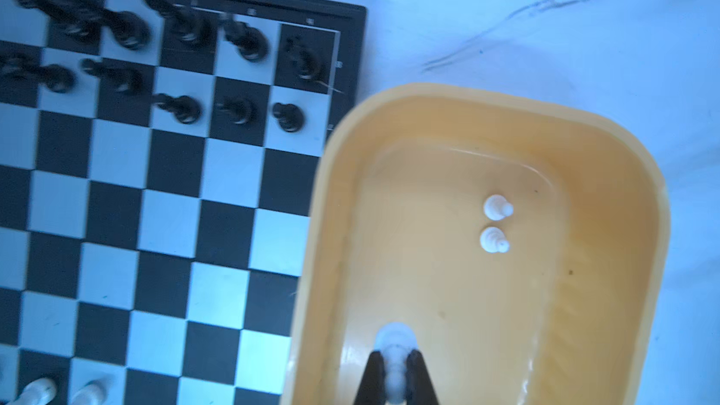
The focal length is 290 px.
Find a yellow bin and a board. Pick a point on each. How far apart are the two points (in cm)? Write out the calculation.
Yellow bin: at (531, 322), depth ≈ 19.6 cm
Board: at (149, 215), depth ≈ 18.0 cm
Difference across the image ≈ 25.5 cm
Depth difference = 19.6 − 18.0 = 1.6 cm
Distance = √(difference across the image² + depth difference²) = √(25.5² + 1.6²) = 25.6 cm
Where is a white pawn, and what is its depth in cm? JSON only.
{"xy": [88, 398], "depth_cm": 18.0}
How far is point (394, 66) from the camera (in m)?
0.194
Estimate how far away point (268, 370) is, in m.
0.184
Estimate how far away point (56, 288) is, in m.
0.184
